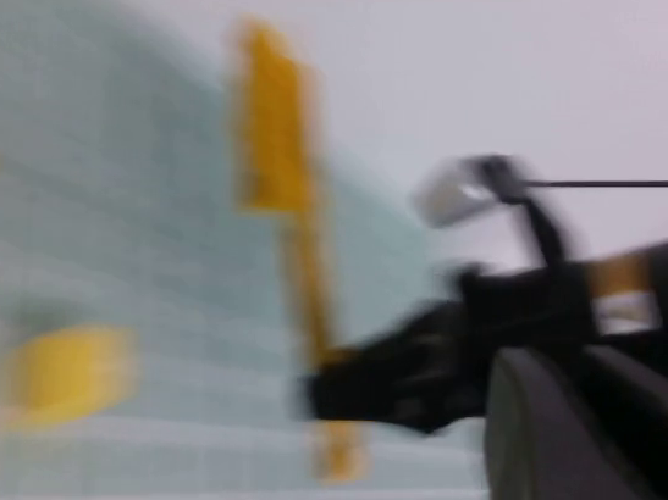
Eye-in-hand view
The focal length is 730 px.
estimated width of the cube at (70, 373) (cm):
5.6
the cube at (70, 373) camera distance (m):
0.454
